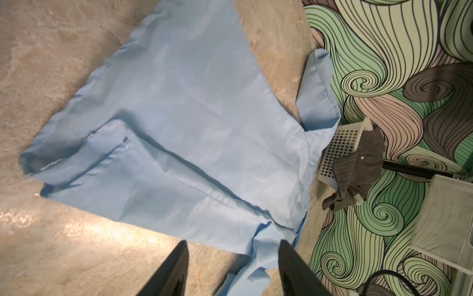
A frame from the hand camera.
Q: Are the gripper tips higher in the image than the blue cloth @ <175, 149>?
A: No
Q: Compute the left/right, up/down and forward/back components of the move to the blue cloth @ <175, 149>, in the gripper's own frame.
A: Left: 8.7 centimeters, down: 2.5 centimeters and forward: 17.2 centimeters
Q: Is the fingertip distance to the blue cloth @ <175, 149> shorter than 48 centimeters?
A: Yes
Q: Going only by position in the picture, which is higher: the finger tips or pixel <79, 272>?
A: The finger tips
